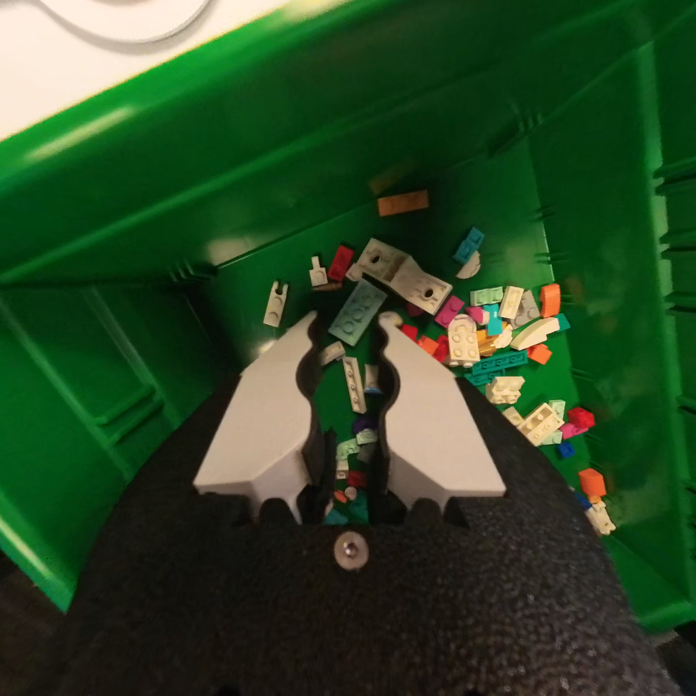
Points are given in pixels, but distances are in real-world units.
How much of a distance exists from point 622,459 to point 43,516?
0.800ft

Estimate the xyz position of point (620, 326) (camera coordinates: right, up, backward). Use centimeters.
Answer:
(12.5, 1.0, -13.4)

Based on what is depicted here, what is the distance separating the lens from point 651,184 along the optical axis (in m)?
0.102

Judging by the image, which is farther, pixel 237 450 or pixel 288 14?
pixel 237 450

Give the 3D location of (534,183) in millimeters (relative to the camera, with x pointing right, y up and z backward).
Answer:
(92, 81, -144)

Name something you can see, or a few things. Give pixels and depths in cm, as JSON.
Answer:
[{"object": "green bin", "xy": [188, 188], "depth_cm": 7.0}]

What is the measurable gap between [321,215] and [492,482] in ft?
0.397

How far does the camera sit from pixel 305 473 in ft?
0.231

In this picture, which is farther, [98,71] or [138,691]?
[98,71]

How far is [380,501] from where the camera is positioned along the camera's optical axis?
178mm

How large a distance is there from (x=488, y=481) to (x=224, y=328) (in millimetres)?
137

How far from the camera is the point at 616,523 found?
7.48 inches

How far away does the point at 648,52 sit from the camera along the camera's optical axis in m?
0.089

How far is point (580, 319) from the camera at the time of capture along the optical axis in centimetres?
15.3

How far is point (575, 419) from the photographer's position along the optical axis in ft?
0.572

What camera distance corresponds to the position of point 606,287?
0.132 metres

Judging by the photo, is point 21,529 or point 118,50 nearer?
point 21,529

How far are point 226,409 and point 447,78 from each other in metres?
0.102
